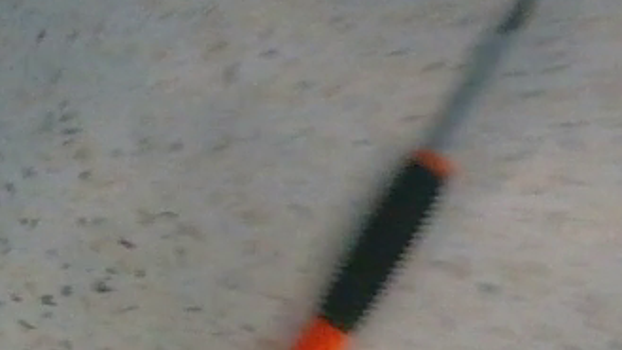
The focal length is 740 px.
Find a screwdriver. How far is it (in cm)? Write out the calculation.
Location: (401, 210)
Opposite edges: (360, 231), (402, 257)
Size in pixels = √((402 - 360)² + (257 - 231)²) = 49 px
Physical size ≈ 1.2 cm
Distance = focal length · physical size / size in pixels = 740 · 1.2 / 49 = 18.1 cm
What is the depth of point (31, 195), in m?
0.166
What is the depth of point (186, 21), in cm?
17.0
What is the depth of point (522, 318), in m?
0.190
